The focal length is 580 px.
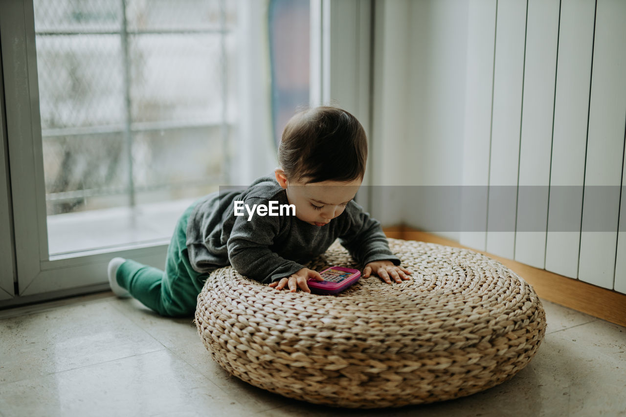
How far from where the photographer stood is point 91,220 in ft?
6.46

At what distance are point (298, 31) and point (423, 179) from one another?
0.60 m

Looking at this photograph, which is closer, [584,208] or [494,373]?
[494,373]

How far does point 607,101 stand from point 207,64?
62.2 inches

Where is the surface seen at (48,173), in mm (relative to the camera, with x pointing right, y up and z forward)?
(-774, 103, 1686)

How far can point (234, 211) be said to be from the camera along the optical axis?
45.9 inches

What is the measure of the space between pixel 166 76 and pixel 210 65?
0.18 m

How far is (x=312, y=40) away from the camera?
1738 mm

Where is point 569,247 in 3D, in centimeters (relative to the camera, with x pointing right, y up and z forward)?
(58, -9, 130)

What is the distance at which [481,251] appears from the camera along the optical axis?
1.54 meters

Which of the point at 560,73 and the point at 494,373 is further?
the point at 560,73

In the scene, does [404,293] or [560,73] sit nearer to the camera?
[404,293]

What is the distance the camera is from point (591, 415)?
89 centimetres

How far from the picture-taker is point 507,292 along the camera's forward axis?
1026mm

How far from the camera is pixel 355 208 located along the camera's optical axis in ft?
4.14

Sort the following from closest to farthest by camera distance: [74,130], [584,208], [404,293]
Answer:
1. [404,293]
2. [584,208]
3. [74,130]

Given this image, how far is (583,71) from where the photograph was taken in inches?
48.1

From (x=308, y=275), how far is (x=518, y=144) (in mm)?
643

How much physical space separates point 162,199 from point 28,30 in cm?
109

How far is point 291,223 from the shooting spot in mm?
1157

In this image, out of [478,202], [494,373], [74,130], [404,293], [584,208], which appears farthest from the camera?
[74,130]

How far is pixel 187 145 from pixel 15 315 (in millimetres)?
1171

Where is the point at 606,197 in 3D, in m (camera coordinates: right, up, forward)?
(0.62, 0.02, 1.21)
